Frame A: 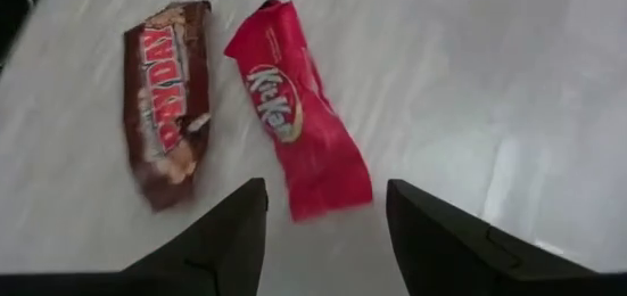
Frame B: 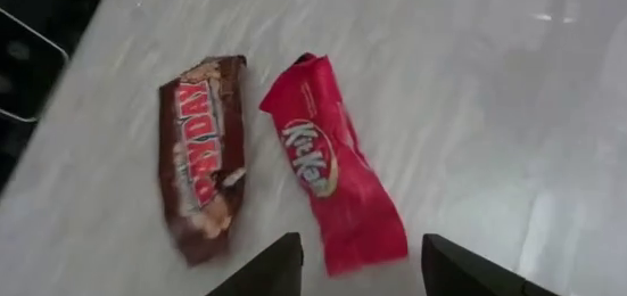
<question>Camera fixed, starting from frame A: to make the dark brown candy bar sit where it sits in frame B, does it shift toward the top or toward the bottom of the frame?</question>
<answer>Toward the bottom.</answer>
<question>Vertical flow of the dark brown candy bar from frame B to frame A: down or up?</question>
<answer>Up.</answer>
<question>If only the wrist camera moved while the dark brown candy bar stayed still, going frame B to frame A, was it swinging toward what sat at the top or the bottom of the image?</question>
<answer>The bottom.</answer>
